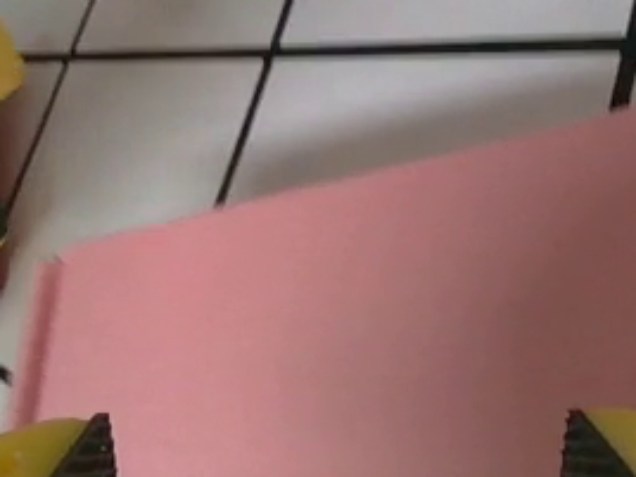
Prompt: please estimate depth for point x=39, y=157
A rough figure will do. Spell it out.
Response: Three hundred millimetres.

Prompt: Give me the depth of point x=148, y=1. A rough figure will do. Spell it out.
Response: Two hundred eighty-nine millimetres.

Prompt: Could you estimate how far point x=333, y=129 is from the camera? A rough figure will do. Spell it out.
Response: Two hundred seventeen millimetres.

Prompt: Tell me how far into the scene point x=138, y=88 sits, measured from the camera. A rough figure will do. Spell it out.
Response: Two hundred seventy-six millimetres.

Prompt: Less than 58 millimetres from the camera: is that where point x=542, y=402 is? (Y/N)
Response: N.

